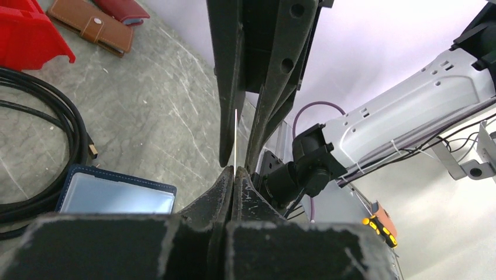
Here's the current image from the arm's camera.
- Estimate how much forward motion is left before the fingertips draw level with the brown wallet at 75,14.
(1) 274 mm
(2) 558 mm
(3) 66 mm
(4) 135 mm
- (1) 274 mm
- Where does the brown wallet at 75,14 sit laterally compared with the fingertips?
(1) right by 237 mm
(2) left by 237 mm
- (2) left by 237 mm
